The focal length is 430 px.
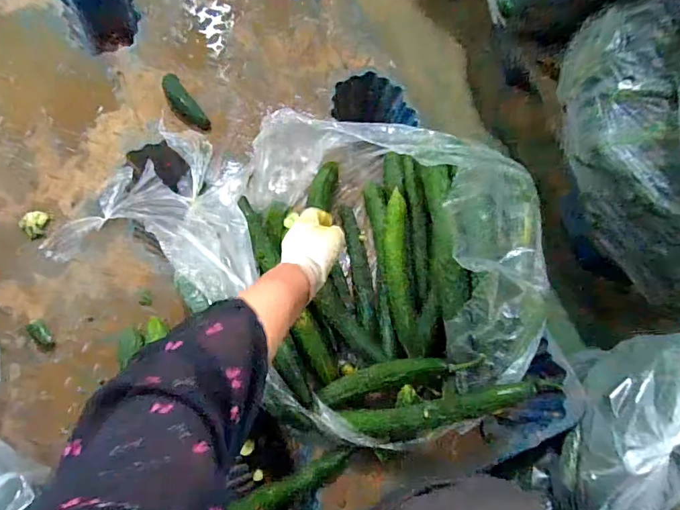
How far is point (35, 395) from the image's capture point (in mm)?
610

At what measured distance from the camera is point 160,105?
2.658 ft

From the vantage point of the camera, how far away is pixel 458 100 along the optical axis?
1.02 m

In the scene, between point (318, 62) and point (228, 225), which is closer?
point (228, 225)

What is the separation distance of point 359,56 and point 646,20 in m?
0.45

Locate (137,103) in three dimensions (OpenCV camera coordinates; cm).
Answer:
(-38.3, -27.8, 81.4)

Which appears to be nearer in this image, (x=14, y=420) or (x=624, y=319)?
(x=14, y=420)

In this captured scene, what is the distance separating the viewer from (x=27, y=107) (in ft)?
2.63

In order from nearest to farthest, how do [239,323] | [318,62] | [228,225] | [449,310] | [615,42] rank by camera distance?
[239,323] → [449,310] → [228,225] → [615,42] → [318,62]

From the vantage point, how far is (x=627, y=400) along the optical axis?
618 mm

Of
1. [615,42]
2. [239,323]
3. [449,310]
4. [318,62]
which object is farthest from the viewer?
[318,62]

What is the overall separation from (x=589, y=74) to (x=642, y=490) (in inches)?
24.67

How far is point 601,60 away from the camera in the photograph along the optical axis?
73.1 centimetres

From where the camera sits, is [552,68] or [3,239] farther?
[552,68]

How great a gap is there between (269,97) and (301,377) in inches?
21.28

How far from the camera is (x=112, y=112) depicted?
2.645 feet

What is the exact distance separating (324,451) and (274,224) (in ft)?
1.17

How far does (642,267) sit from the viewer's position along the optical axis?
715mm

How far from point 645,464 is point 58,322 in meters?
0.89

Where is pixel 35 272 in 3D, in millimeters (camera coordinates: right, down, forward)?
(-506, 31, 677)

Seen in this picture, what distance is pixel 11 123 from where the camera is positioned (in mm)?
785

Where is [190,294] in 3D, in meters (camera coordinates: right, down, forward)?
(-0.218, 0.059, 0.606)

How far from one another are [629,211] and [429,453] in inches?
18.97
